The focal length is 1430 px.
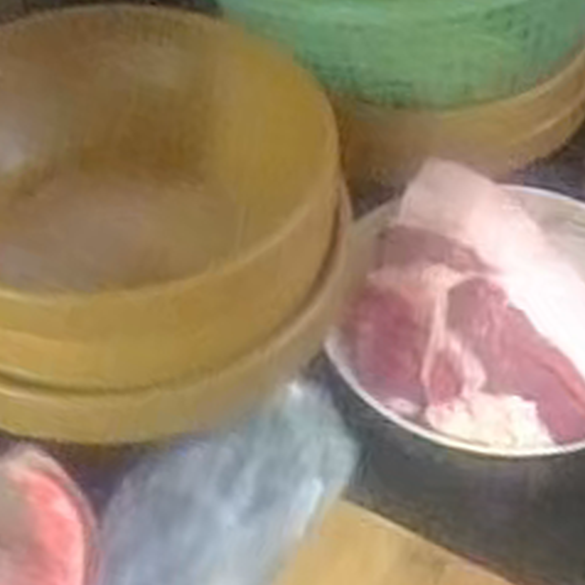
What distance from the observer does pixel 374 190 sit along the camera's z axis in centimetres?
86.4

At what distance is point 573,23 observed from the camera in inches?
30.91

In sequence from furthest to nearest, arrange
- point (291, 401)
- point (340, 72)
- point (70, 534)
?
point (340, 72) > point (291, 401) > point (70, 534)

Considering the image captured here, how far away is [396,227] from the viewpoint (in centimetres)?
80.7

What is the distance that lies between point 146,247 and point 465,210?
0.601 feet

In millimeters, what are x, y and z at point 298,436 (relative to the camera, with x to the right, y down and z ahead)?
(3, 73, 729)

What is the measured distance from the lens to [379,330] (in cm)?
78.7

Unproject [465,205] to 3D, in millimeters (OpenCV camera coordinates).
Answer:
(96, -49, 794)

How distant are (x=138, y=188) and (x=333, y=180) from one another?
0.13 m

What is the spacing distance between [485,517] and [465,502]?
0.01m

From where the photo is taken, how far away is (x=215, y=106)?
0.80 metres

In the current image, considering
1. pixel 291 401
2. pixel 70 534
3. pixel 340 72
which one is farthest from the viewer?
pixel 340 72

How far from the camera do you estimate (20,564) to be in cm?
64.4

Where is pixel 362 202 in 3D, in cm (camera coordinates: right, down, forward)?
(4.3, -5.5, 87.0)

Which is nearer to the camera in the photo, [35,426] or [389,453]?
[35,426]

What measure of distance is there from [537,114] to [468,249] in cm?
11.1

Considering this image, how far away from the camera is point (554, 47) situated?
79.3 cm

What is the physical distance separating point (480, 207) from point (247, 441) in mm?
188

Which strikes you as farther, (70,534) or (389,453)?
(389,453)

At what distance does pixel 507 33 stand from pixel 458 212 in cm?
10.1

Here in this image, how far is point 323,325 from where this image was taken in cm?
79.4

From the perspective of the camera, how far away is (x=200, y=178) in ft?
2.68

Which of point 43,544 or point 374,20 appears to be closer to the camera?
point 43,544
